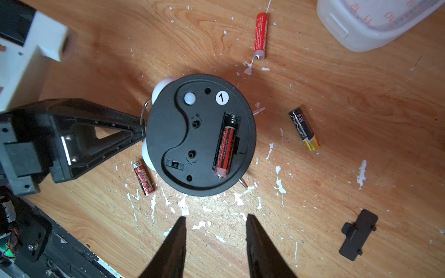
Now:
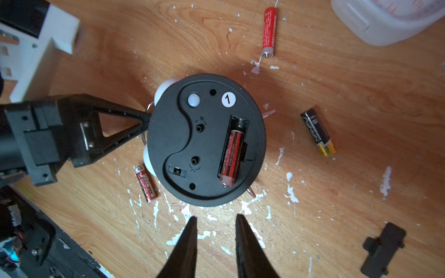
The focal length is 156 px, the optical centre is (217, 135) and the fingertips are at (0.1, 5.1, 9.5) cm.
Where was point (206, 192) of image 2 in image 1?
[202, 183]
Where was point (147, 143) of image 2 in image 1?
[146, 138]
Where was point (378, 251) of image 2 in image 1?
[354, 235]
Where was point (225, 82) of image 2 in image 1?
[219, 82]
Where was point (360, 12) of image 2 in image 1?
[341, 22]
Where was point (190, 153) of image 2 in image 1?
[187, 147]
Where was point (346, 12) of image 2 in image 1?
[330, 21]
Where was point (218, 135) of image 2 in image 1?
[213, 130]
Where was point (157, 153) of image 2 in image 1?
[155, 148]
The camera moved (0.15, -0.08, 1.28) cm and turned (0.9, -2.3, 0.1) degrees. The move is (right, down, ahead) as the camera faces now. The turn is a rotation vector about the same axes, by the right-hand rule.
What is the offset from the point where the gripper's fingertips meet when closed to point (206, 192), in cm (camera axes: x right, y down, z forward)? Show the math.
Same point in image 1: (202, 183)
Lens distortion: small
Corrected for the turn = (202, 183) rotated by (-0.9, 2.3, -0.1) degrees = (208, 186)
Parallax in y = 186 - 192 = -6 px, too small to triangulate
Depth by eye: about 14.9 cm
Right of the camera: about -1.1 cm
Down from the camera: about 5.0 cm
Offset = (right, down, depth) - fingertips = (-1.1, 5.0, 14.9) - (0.1, 5.1, 9.5) = (-1.2, -0.1, 5.4) cm
Would closing now pinch that exact spot? no
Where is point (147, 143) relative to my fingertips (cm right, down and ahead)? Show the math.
Same point in image 1: (146, 138)
Lens distortion: small
Corrected for the turn = (146, 138) rotated by (-0.9, 2.3, -0.1) degrees = (153, 140)
Parallax in x = 153 - 147 = 6 px, too small to triangulate
Depth by eye: about 15.9 cm
Right of the camera = (x - centre x) * depth / focal length = (147 - 217) * 15.9 / 156 = -7.1 cm
Down from the camera = (y - centre y) * depth / focal length = (143 - 135) * 15.9 / 156 = 0.8 cm
Offset = (right, down, depth) - fingertips = (-7.1, 0.8, 15.9) - (0.1, 5.1, 9.5) = (-7.2, -4.3, 6.4) cm
Would closing now pinch that exact spot? no
